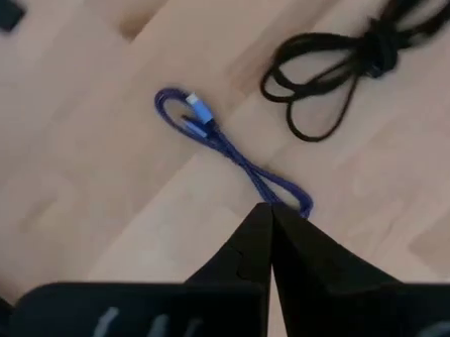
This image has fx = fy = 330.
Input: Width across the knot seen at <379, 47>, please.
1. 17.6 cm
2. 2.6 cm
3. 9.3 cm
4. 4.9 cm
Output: 2.
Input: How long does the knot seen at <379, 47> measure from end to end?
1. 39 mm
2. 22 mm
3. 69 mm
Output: 1.
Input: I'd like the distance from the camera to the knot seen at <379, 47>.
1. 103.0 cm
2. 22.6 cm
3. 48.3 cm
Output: 2.
